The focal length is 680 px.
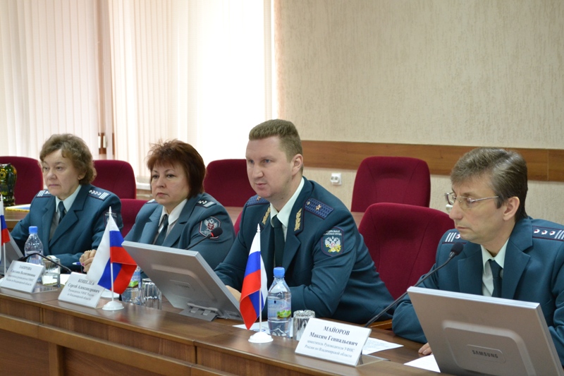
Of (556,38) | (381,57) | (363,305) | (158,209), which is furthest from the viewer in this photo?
(381,57)

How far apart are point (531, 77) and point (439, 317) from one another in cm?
374

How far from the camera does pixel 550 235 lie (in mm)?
1978

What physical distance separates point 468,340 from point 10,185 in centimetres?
400

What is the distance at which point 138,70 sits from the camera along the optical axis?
680 centimetres

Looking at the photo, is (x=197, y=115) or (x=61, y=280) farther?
(x=197, y=115)

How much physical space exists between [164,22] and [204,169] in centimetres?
385

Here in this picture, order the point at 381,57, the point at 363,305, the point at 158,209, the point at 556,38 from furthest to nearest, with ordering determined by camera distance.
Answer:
1. the point at 381,57
2. the point at 556,38
3. the point at 158,209
4. the point at 363,305

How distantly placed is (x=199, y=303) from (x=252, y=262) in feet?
1.13

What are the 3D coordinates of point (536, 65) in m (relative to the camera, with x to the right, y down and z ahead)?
(1.80, -0.86, 4.84)

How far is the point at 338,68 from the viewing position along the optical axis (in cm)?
593

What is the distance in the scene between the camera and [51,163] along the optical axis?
3.54 metres

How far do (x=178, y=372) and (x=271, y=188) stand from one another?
79cm

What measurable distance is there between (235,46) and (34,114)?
84.2 inches

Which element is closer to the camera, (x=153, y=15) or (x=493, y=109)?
(x=493, y=109)

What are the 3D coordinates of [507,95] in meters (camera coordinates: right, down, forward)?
(1.65, -0.68, 5.00)

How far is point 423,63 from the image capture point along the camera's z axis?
17.8ft

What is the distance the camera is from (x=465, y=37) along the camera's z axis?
5.16 meters

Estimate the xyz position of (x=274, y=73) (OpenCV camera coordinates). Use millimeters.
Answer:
(-69, -1070, 6398)

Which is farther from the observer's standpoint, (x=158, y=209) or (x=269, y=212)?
(x=158, y=209)

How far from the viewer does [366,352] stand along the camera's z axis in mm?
1886

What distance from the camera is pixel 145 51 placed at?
673 centimetres

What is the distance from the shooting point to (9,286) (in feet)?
8.67
